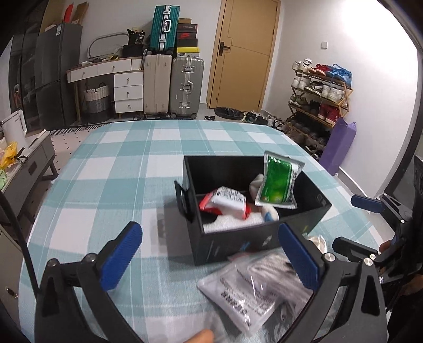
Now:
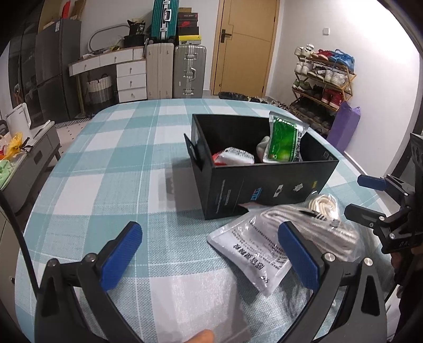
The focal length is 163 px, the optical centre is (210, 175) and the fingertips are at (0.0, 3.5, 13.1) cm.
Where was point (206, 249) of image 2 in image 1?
[196, 293]
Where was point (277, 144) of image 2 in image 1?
[270, 186]
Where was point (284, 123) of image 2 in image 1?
[279, 164]
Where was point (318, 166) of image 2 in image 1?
[310, 215]
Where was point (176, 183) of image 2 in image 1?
[167, 225]
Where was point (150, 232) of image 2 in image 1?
[143, 276]
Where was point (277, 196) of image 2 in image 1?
[266, 244]
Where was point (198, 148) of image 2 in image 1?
[188, 197]
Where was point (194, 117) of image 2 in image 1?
[185, 160]
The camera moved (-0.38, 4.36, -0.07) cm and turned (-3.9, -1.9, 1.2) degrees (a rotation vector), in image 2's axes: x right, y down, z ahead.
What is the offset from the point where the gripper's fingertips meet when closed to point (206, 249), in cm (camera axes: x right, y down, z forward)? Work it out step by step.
Same point in image 1: (196, 293)
Lens distortion: too large to triangulate
Depth by eye ~ 14.7 cm
Right of the camera ~ -0.4 cm
Down from the camera ~ 7.2 cm
Offset = (right, down, depth) - fingertips = (-0.4, 7.2, 14.7) - (0.0, 3.5, 13.1) = (-0.4, 3.7, 1.6) cm
Between the fingers? no
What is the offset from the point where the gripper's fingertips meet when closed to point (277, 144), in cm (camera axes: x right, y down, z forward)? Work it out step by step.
Same point in image 1: (270, 186)
Lens distortion: too large to triangulate
Depth by eye ~ 21.8 cm
Right of the camera ~ 9.6 cm
Down from the camera ~ -4.5 cm
Offset = (right, down, depth) - fingertips = (9.6, -4.5, 21.8) - (0.0, 3.5, 13.1) = (9.6, -8.0, 8.7) cm
Between the fingers? no
